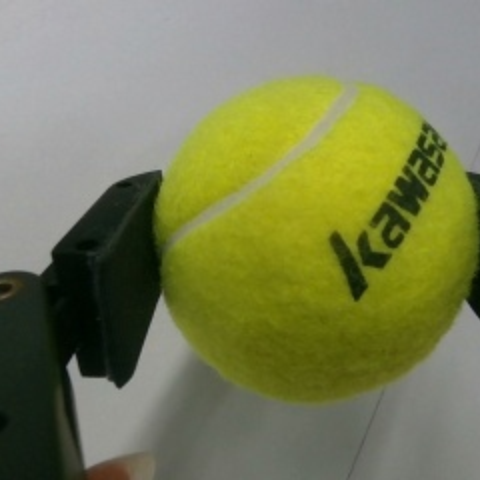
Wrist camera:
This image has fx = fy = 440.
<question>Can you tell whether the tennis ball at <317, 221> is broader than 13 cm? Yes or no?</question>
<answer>No.</answer>
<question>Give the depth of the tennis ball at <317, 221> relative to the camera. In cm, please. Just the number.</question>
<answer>7.3</answer>
